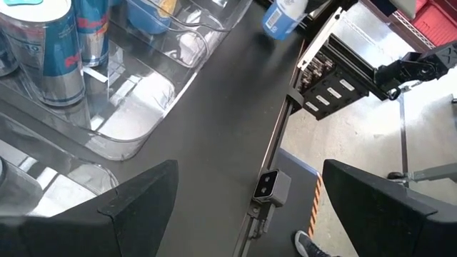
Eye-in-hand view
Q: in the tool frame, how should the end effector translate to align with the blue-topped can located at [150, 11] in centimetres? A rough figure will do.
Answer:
Roughly 13 centimetres to the left and 10 centimetres up.
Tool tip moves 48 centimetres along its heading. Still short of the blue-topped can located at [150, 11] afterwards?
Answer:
no
